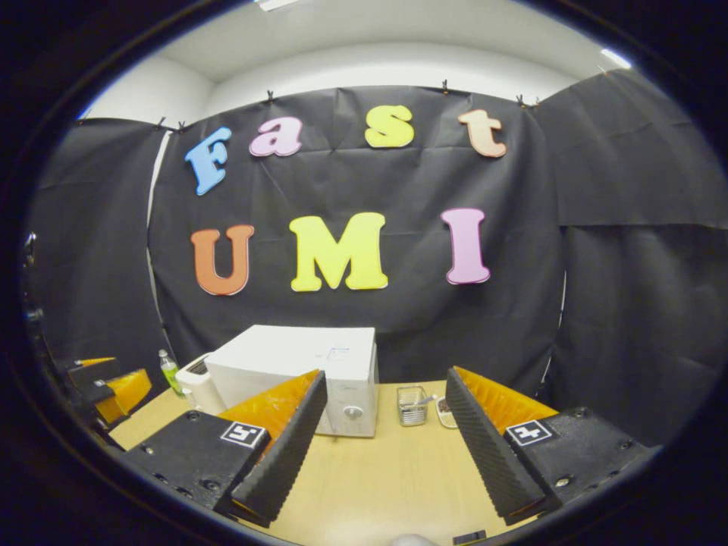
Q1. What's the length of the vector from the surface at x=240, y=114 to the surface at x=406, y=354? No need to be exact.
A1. I get 140 centimetres.

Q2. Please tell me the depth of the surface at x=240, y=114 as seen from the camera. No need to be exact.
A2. Somewhere near 77 centimetres.

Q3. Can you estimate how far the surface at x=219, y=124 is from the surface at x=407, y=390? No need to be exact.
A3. approx 140 centimetres

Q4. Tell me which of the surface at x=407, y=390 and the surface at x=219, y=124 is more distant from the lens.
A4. Looks like the surface at x=219, y=124.

